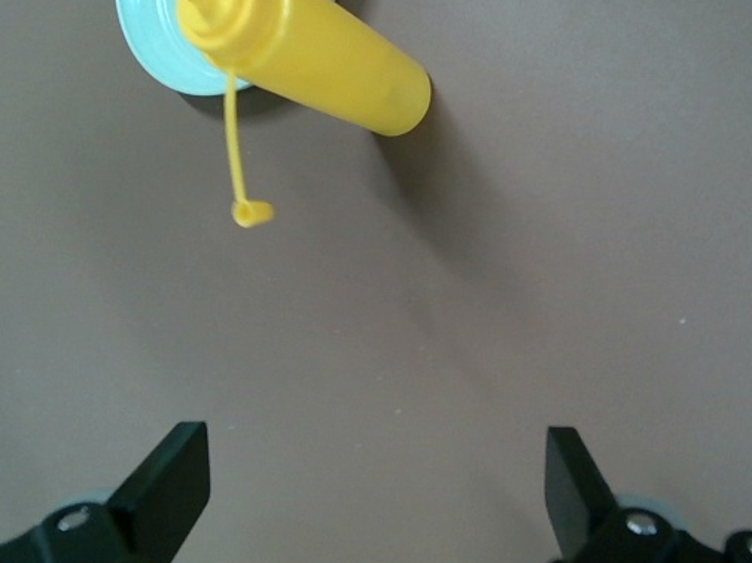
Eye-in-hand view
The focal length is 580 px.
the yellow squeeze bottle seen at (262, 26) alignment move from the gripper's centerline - 4.6 centimetres left, then 12.7 centimetres up
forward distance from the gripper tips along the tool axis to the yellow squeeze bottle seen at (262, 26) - 5.9 centimetres
